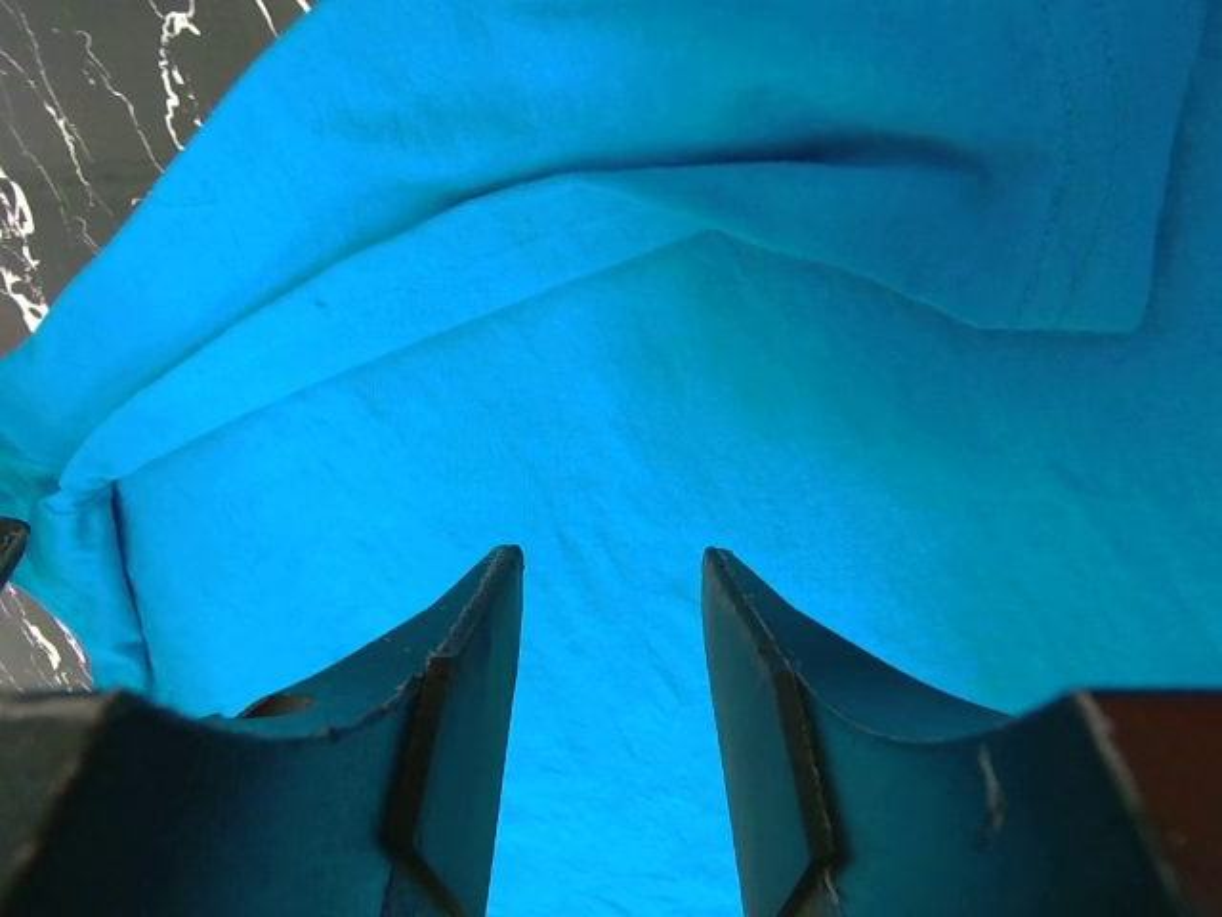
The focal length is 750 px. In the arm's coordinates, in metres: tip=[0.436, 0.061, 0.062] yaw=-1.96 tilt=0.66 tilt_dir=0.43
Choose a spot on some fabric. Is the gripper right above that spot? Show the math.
Fabric: at (608, 287)
Where the gripper would land: (708, 471)
Gap right in the picture ≈ -0.026 m
Gap up in the picture ≈ 0.043 m
Picture right, in the arm's axes = (cos(yaw), sin(yaw)) = (cos(-1.96), sin(-1.96)) = (-0.379, -0.925)
Picture up, in the arm's axes = (-sin(yaw), cos(yaw)) = (0.925, -0.379)
Move = gap right · picture right + gap up · picture up = -0.026 · (-0.379, -0.925) + 0.043 · (0.925, -0.379) = (0.050, 0.008) m
Goal = tip + move = (0.436, 0.061) + (0.050, 0.008) = (0.486, 0.069) m
Distance to move = √(0.050² + 0.008²) = 0.051 m
Lined up (within 0.02 m)? 0.051 ≥ 0.02, so no
